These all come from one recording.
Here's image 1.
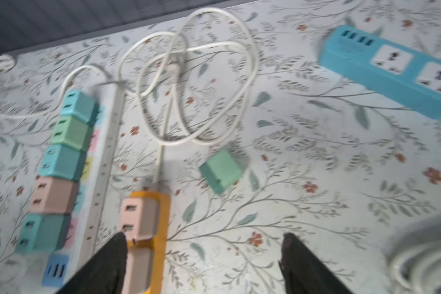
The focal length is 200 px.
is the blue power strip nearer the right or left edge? Right.
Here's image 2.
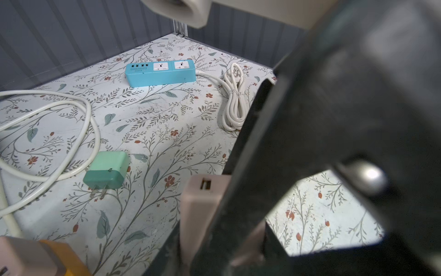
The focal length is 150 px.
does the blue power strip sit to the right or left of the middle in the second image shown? Left.
